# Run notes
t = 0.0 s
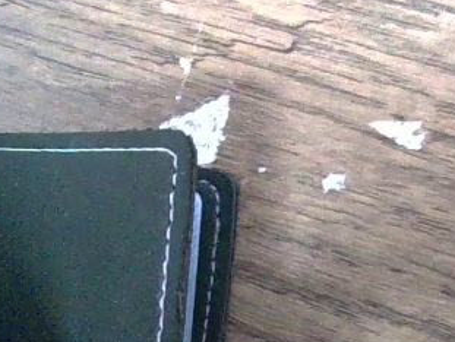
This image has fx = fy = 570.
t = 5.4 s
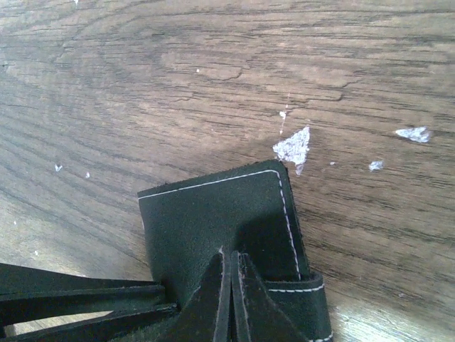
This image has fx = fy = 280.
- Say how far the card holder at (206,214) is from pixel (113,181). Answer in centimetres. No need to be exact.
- 7 cm
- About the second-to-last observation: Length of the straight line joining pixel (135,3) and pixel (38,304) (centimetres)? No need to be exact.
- 7 cm
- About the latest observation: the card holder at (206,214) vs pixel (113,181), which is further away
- pixel (113,181)
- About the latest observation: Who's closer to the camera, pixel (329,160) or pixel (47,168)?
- pixel (329,160)
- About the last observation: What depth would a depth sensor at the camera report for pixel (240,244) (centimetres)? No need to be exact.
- 10 cm
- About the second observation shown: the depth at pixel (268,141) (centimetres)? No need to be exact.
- 12 cm
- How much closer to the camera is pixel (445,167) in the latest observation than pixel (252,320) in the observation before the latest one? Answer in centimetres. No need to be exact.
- 2 cm
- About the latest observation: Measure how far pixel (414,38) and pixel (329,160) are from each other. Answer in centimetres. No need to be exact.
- 5 cm
